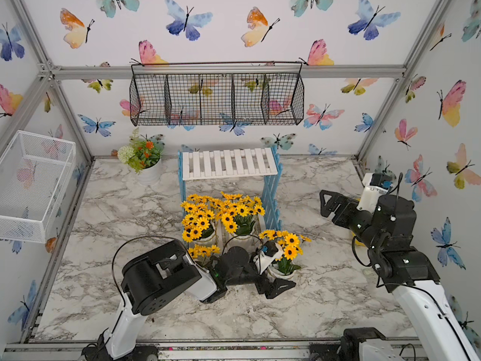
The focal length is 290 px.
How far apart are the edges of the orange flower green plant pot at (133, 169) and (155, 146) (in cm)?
11.4
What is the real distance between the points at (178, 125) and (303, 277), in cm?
72.2
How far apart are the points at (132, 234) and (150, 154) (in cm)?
28.7
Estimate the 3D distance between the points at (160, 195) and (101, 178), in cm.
26.7
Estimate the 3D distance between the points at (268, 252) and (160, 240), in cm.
40.3
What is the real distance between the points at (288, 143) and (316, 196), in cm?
26.2
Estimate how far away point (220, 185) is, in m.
1.140
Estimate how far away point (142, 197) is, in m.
1.098
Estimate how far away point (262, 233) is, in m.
0.799
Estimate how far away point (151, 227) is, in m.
1.019
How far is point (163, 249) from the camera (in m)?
0.560
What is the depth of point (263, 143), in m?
1.222
